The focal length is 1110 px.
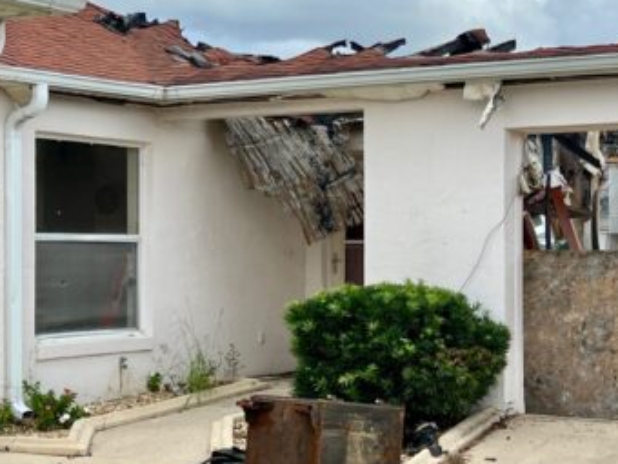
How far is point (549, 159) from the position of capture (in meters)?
12.2

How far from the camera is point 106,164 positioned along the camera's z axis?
11.1m

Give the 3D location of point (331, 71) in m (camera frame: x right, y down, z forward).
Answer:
(0.21, -1.45, 10.09)

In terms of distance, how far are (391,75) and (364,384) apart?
9.02ft

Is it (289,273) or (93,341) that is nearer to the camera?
(93,341)

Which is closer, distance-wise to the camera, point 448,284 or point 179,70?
point 448,284

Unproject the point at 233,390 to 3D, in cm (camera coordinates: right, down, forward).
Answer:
(-76, 160, 1128)

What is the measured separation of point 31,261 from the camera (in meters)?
9.95

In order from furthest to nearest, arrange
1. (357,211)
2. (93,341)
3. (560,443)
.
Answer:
(357,211)
(93,341)
(560,443)

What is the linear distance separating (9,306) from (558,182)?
17.7ft

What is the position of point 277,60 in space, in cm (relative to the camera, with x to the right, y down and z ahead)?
(-36, -197, 1289)

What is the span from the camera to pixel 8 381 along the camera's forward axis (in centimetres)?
957

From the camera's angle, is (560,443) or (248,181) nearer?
(560,443)

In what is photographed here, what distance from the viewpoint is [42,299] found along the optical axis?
10290 mm

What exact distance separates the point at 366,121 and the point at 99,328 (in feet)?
10.7

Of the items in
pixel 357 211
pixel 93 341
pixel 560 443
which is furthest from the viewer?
pixel 357 211

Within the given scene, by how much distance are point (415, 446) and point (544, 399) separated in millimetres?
1971

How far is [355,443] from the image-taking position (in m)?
6.41

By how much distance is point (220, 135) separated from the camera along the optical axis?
12021 millimetres

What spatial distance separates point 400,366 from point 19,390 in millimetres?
3315

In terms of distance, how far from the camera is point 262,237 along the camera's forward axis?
1263 centimetres

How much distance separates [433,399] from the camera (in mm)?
8755

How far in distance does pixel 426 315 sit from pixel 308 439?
8.98ft
